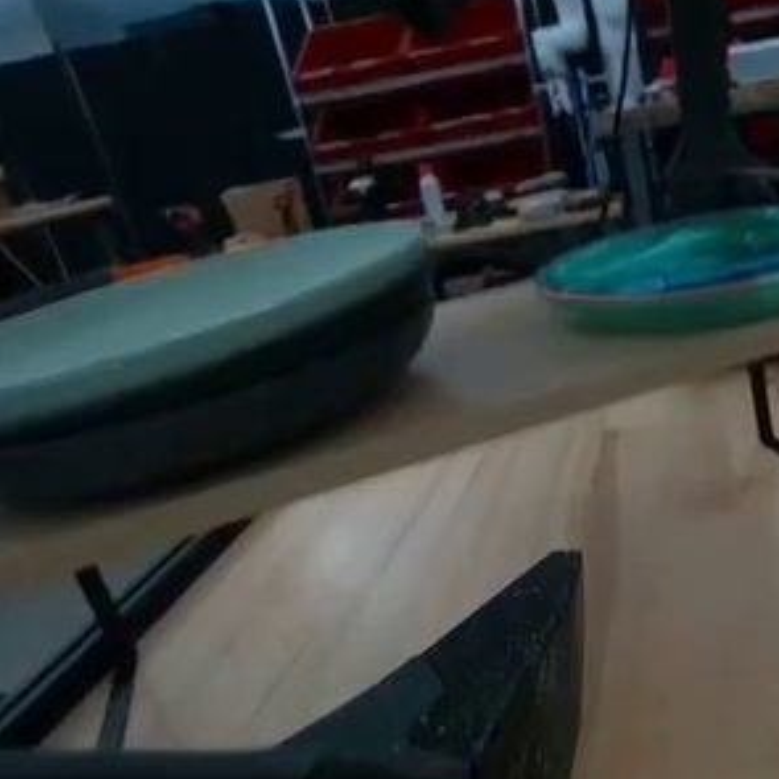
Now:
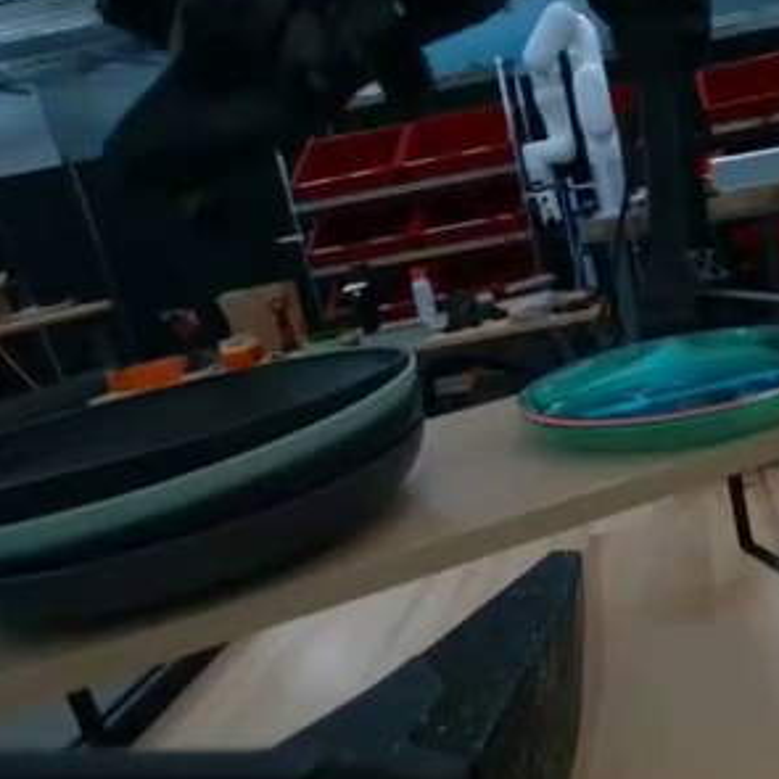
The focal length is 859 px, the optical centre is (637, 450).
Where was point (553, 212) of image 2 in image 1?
[564, 105]
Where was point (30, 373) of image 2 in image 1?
[34, 271]
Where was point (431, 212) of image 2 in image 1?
[437, 106]
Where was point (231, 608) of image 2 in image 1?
[239, 486]
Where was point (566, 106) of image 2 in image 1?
out of view
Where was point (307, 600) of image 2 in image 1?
[318, 479]
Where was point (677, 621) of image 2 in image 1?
[696, 516]
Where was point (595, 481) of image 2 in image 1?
[618, 361]
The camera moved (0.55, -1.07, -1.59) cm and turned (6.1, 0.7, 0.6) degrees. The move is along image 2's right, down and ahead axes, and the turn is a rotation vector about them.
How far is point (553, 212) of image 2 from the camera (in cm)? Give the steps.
Same point in image 1: (564, 105)
Lens distortion: small
Without the rotation = (564, 105) rotated by (-6.1, -0.7, -0.6) degrees = (553, 208)
Shift in y = 208 - 212 = -4 px, too small to triangulate
Depth ≈ 334.5 cm
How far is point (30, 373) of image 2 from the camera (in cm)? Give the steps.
Same point in image 1: (34, 271)
Lens distortion: too large to triangulate
Depth ≈ 357.1 cm
